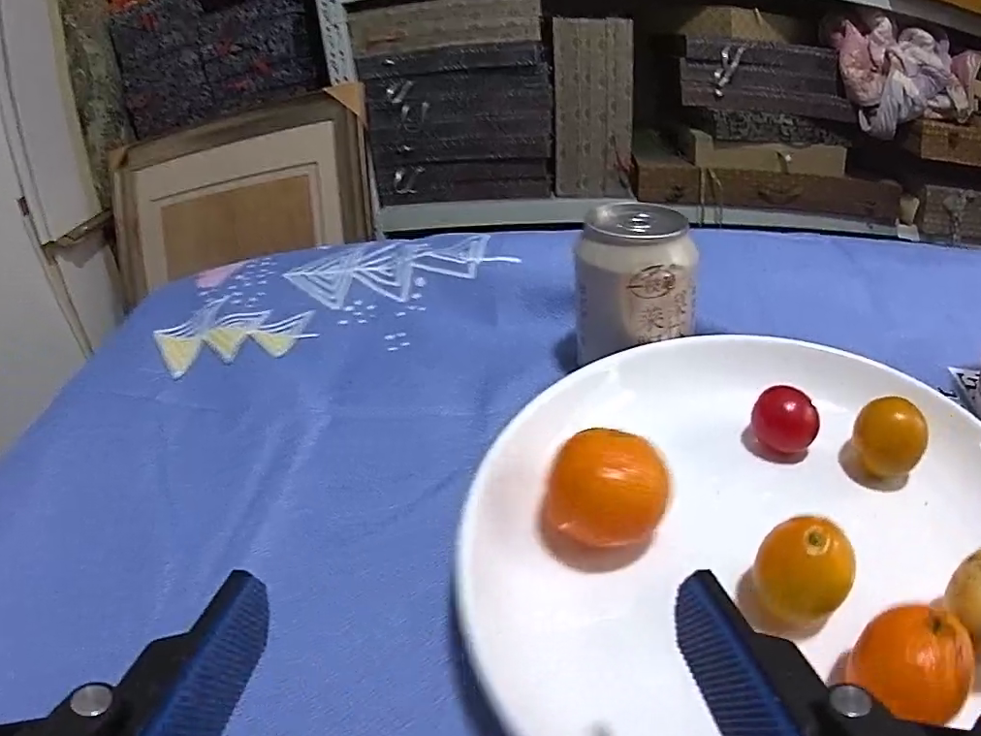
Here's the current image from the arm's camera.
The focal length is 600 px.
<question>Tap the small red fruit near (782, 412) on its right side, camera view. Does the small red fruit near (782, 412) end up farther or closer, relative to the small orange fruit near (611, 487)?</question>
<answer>closer</answer>
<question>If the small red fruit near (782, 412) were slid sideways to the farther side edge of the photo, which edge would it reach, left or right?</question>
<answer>left</answer>
